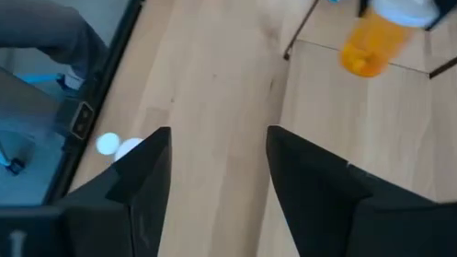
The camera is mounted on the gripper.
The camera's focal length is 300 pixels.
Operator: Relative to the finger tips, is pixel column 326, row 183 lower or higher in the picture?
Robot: In the picture, pixel column 326, row 183 appears lower than the finger tips.
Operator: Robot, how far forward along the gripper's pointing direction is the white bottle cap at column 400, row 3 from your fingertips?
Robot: 0.128 m in the pointing direction.
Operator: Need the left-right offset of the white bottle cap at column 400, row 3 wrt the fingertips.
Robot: From here, 0.137 m right.
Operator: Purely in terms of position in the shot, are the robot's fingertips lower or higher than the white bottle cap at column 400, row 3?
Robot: In the shot, the robot's fingertips appear lower than the white bottle cap at column 400, row 3.
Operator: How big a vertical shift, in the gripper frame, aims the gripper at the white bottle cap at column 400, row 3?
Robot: About 0.038 m up.
